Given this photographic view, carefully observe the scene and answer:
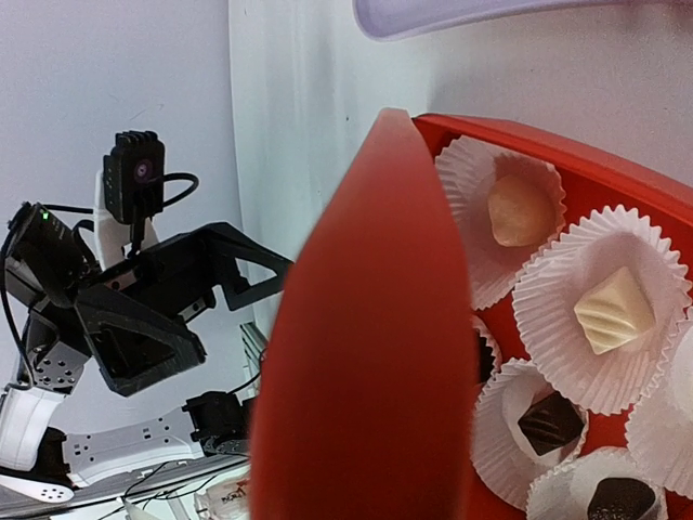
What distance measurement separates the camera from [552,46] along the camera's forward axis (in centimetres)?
11.9

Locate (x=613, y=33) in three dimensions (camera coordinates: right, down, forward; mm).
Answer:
(103, -86, 95)

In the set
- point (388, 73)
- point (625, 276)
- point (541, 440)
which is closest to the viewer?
point (625, 276)

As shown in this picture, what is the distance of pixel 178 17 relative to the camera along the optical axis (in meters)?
0.46

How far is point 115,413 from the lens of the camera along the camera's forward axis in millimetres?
577

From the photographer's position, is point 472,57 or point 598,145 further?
point 472,57

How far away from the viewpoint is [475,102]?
6.49 inches

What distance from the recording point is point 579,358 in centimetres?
12.5

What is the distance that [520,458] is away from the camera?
159 millimetres

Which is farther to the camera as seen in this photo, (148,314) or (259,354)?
(259,354)

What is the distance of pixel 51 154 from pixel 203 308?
16.11 inches

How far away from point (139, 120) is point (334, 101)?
37.5cm

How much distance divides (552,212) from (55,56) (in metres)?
0.63

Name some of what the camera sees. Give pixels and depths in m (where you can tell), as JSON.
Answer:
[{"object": "chocolates", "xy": [612, 309], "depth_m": 0.109}, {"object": "orange box", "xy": [563, 146]}]

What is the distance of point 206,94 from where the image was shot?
52.6 centimetres

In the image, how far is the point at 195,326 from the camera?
626 millimetres

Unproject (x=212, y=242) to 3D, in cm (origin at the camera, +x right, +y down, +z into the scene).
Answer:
(-8.9, -1.3, 25.4)

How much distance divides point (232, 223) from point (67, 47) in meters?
0.40
